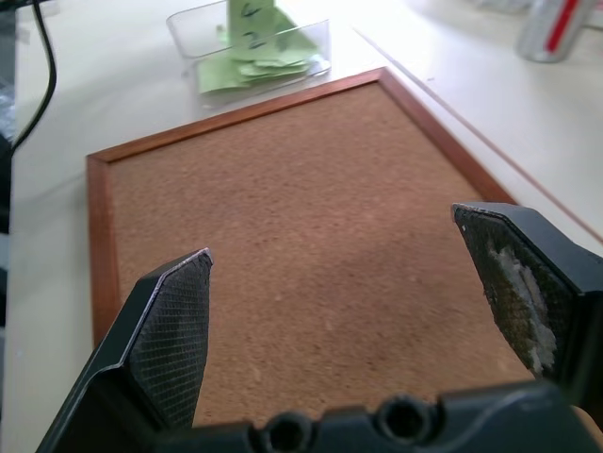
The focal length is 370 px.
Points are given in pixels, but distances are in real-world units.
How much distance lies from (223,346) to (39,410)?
0.351 ft

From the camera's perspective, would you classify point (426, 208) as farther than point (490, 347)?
Yes

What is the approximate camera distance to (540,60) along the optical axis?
0.369 m

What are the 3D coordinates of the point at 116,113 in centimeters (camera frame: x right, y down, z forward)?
(-17.9, -11.1, 36.2)

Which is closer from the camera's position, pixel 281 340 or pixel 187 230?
pixel 281 340

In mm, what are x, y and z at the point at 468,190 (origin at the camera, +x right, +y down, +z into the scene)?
(126, -27, 273)

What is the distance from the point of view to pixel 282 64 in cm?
35.8

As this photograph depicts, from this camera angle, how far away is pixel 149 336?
0.219 feet

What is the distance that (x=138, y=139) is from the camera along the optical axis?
32.4 cm

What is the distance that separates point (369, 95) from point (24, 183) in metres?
0.316

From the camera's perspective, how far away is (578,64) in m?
0.371

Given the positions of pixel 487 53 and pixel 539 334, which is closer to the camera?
pixel 539 334

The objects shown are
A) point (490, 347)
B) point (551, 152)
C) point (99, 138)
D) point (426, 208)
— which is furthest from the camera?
point (99, 138)

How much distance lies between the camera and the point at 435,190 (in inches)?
10.82

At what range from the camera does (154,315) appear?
70 millimetres

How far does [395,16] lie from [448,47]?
0.293 ft

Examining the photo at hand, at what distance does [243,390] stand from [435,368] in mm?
105

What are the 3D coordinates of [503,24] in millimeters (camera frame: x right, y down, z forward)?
(239, -234, 426)

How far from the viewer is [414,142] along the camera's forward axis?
0.307 m

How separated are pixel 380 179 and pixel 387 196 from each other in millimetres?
17

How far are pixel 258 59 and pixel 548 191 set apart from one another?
0.926 ft

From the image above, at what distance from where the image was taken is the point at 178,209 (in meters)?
0.279

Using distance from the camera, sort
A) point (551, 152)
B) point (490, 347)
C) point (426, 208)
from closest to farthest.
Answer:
point (490, 347) < point (426, 208) < point (551, 152)
